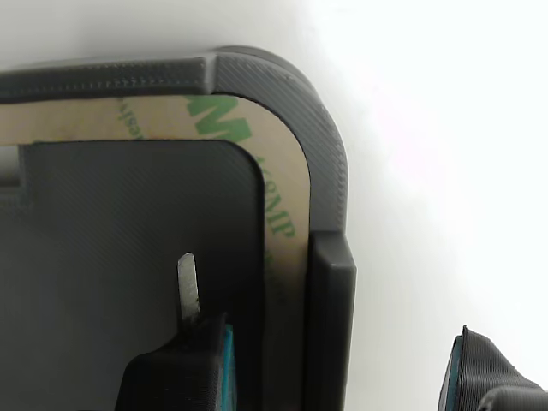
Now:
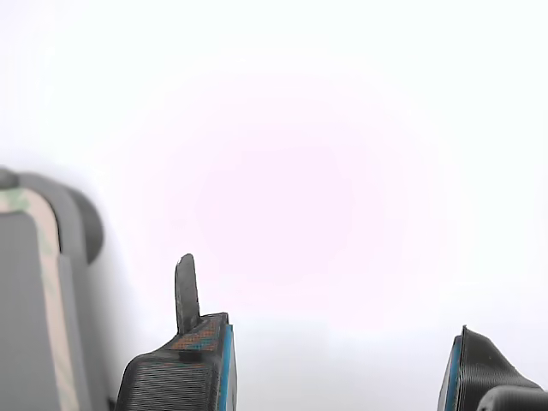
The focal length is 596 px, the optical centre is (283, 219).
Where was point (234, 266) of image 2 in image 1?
[512, 215]
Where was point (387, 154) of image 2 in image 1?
out of view
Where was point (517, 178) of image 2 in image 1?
out of view
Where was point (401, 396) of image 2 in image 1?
out of view
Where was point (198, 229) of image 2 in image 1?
[477, 155]
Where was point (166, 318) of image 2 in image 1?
[403, 279]
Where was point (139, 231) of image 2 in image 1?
[386, 144]
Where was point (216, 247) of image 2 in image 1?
[496, 184]
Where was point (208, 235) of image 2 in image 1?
[489, 167]
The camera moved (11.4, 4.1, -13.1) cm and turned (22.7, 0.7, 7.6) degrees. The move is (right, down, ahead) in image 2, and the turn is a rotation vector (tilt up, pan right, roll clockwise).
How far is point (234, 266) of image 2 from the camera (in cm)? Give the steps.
Match in image 1: (512, 215)
Lens distortion: too large to triangulate
Estimated depth ≈ 32.4 cm
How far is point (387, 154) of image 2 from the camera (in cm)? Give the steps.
Match in image 1: out of view, so can't triangulate
Estimated depth ≈ 33.2 cm
